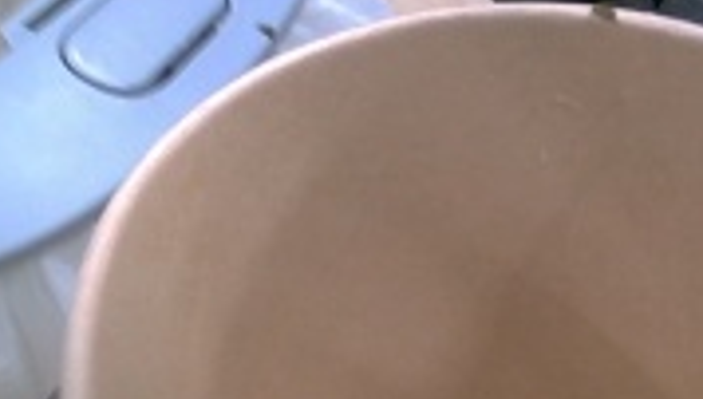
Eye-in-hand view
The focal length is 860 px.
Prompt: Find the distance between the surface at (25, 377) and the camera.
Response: Approximately 17.6 cm.

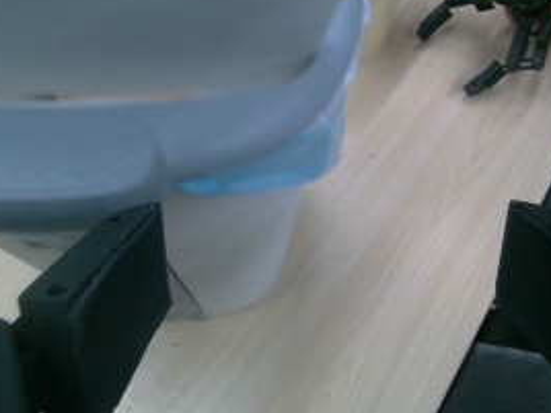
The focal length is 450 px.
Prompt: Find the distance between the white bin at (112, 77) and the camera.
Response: Approximately 13.2 cm.

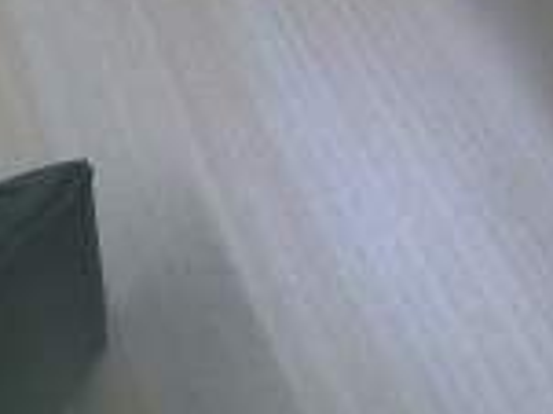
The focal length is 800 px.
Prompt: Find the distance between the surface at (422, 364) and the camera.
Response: Approximately 9.9 cm.

